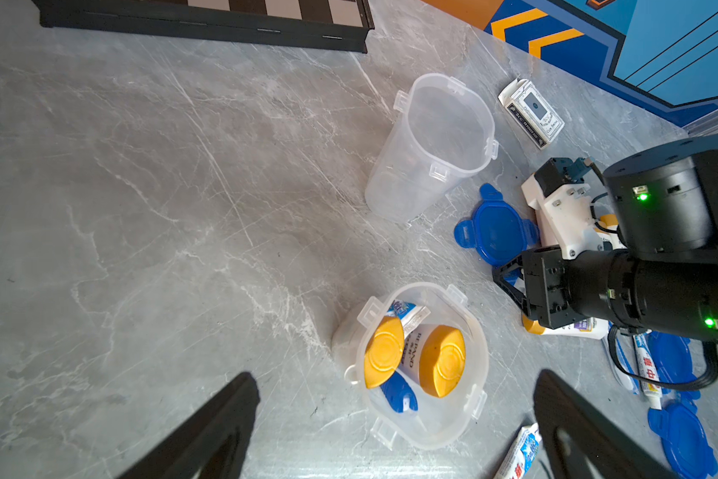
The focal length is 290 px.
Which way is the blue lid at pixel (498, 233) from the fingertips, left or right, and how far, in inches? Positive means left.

-5.2

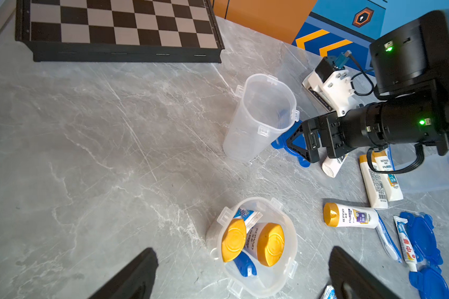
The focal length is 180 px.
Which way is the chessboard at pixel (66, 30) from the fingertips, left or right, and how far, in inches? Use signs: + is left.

11.0

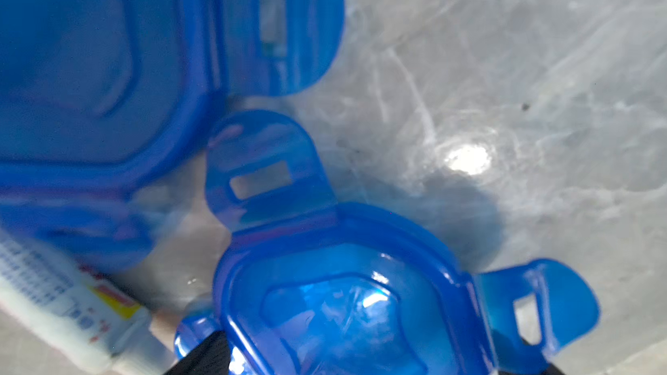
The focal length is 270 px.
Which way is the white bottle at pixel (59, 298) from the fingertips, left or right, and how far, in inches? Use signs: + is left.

3.3

